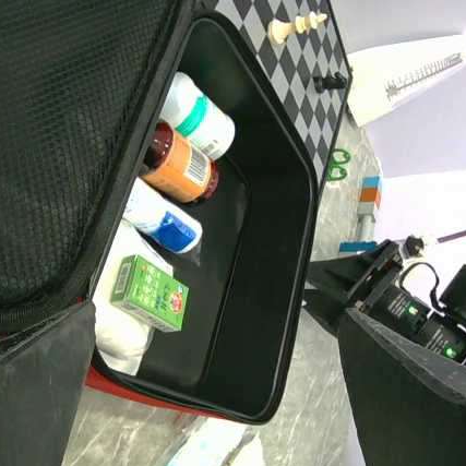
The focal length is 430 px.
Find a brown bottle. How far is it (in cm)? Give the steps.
Pixel: (180, 171)
Edge pixels: (160, 190), (194, 147)
Span in pixels = sqrt((194 - 160)^2 + (190 - 147)^2) = 55 px
Real span: about 4.0 cm
Distance from the camera = focal length * real span / span in pixels = 430 * 4.0 / 55 = 31.3 cm
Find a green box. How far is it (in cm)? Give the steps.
Pixel: (151, 295)
Edge pixels: (138, 317), (163, 272)
Span in pixels = sqrt((163 - 138)^2 + (317 - 272)^2) = 51 px
Real span: about 3.7 cm
Distance from the camera = focal length * real span / span in pixels = 430 * 3.7 / 51 = 31.2 cm
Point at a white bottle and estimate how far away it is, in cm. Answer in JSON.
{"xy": [189, 111], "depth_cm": 31.9}
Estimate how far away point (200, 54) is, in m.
0.312
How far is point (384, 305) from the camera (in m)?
0.502
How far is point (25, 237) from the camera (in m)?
0.171
